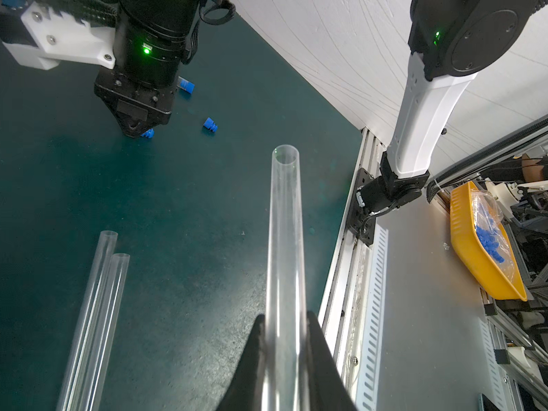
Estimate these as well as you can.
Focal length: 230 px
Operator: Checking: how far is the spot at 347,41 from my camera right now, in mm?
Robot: 600mm
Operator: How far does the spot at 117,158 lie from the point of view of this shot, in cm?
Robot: 29.6cm
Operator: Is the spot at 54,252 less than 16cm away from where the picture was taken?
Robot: no
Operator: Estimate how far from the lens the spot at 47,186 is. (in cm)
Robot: 24.9cm
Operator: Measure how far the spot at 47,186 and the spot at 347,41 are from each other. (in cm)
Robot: 68.5cm
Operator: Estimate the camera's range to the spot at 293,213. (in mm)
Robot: 106mm
